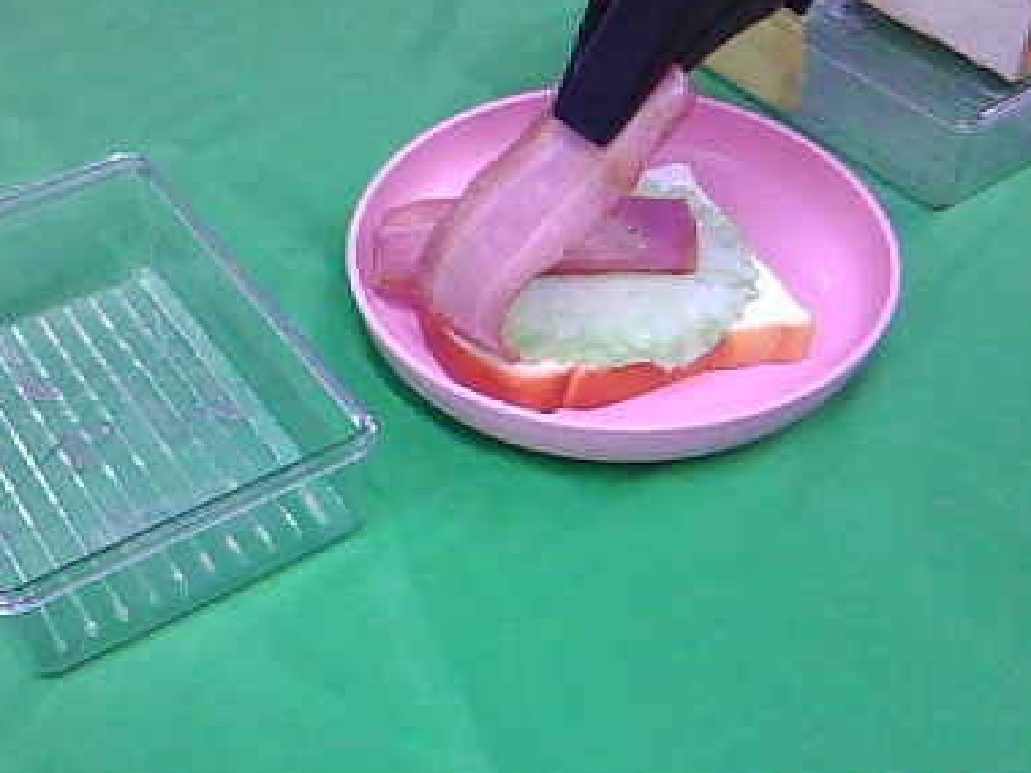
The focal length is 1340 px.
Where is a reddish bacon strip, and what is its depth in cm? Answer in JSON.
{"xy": [553, 186], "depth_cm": 46.2}
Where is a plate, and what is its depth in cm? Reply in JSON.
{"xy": [806, 213], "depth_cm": 55.1}
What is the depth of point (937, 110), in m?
0.559
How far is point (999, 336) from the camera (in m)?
0.526
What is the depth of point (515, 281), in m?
0.481
